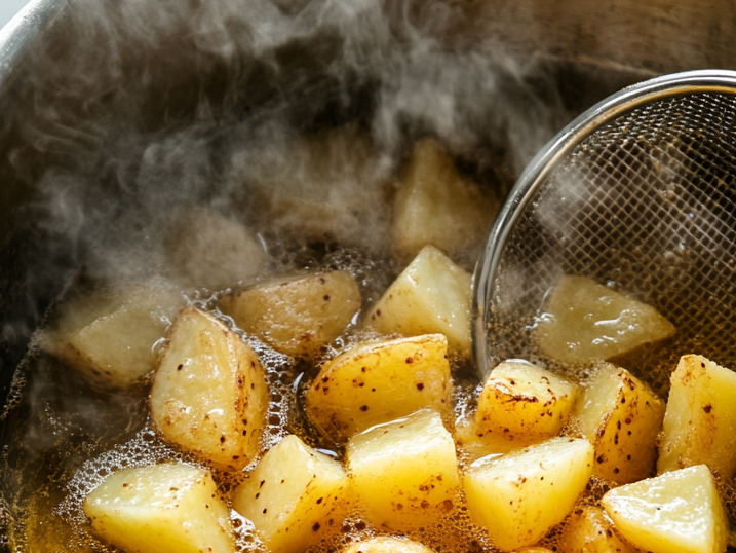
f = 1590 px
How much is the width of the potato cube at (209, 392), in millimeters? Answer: 30 millimeters
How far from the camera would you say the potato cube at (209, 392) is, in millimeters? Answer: 406 millimeters
